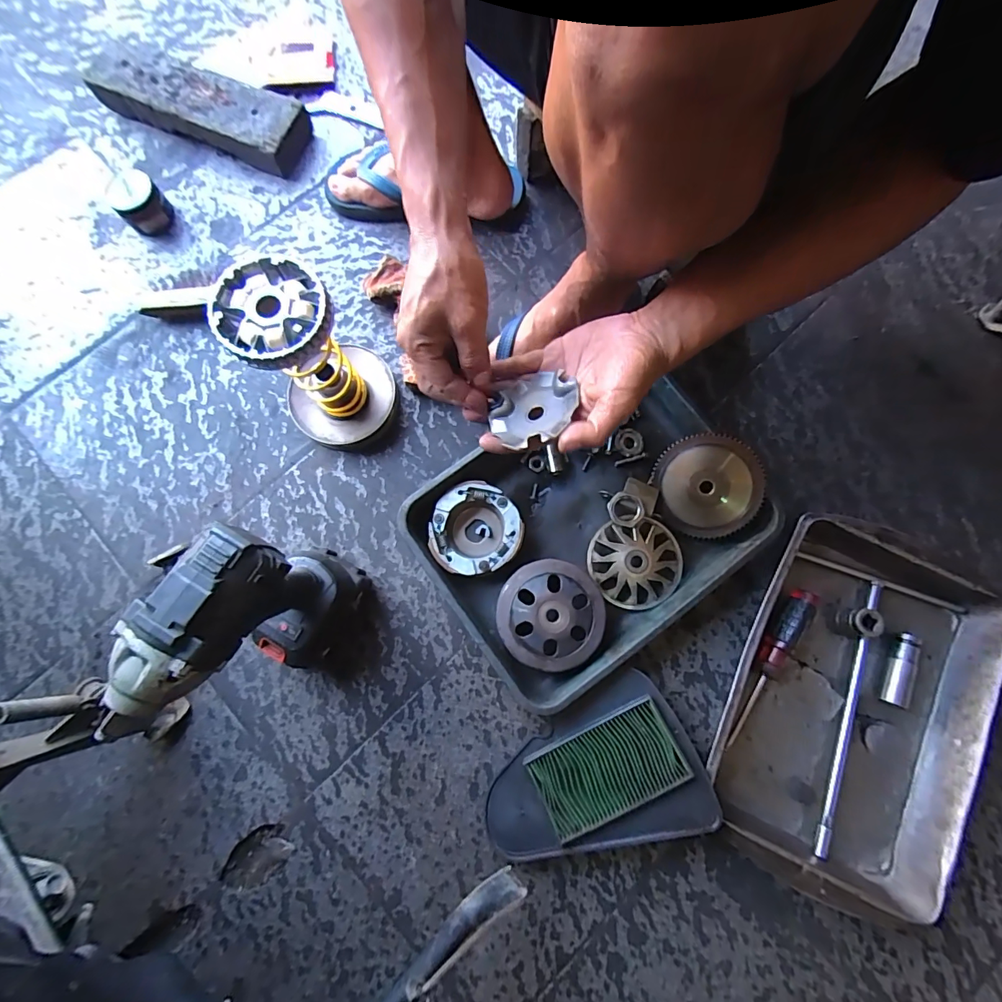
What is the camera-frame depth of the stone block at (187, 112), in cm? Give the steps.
Edges: (93, 61), (307, 146)
Real size parallel to the image plane ~ 32.2 cm
Apparent size = sqrt((307 - 93)**2 + (146 - 61)**2) = 230 px
Focal length ~ 450 px
Distance from the camera = focal length * real size / apparent size = 450 * 32.2 / 230 = 63.0 cm
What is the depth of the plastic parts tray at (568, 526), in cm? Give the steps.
Edges: (458, 616), (707, 428)
Real size parallel to the image plane ~ 35.7 cm
Apparent size = sqrt((707 - 458)**2 + (616 - 428)**2) = 312 px
Distance from the camera = focal length * real size / apparent size = 450 * 35.7 / 312 = 51.5 cm
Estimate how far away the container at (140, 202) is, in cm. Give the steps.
Edges: (114, 175), (168, 230)
Real size parallel to the image plane ~ 10.2 cm
Apparent size = sqrt((168 - 114)**2 + (230 - 175)**2) = 77 px
Distance from the camera = focal length * real size / apparent size = 450 * 10.2 / 77 = 59.6 cm
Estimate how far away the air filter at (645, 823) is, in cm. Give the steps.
Edges: (485, 818), (711, 782)
Real size parallel to the image plane ~ 23.4 cm
Apparent size = sqrt((711 - 485)**2 + (818 - 782)**2) = 229 px
Distance from the camera = focal length * real size / apparent size = 450 * 23.4 / 229 = 46.0 cm
